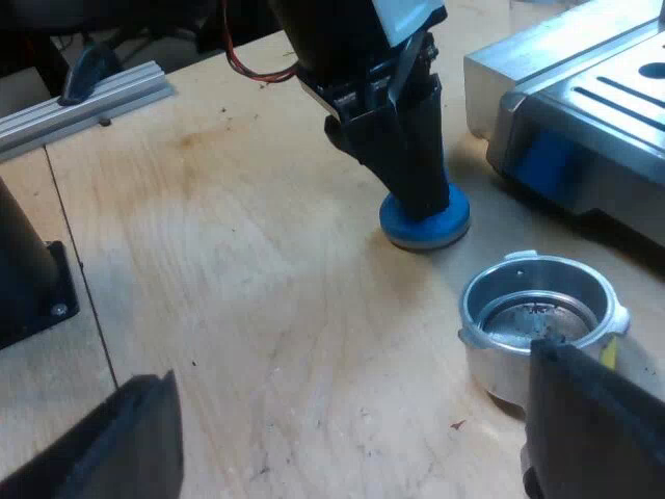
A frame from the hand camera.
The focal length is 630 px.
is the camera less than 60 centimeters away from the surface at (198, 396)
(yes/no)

yes

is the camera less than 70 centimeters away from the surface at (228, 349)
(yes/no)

yes

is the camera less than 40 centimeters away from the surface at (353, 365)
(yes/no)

yes

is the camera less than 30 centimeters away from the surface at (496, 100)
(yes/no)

no

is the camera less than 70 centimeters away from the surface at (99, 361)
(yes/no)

yes

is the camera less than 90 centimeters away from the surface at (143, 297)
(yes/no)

yes

